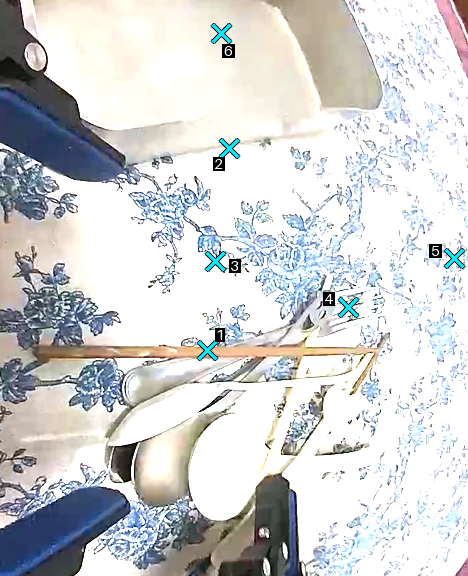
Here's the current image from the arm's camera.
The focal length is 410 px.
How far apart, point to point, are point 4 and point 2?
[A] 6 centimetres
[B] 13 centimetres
[B] 13 centimetres
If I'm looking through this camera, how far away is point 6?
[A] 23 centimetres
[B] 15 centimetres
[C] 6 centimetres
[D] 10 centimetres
[A] 23 centimetres
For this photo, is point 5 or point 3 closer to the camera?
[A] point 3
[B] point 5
[A] point 3
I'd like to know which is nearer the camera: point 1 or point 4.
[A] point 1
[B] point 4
[A] point 1
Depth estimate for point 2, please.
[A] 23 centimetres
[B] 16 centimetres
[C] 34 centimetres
[A] 23 centimetres
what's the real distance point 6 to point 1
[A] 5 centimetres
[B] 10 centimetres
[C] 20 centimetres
[C] 20 centimetres
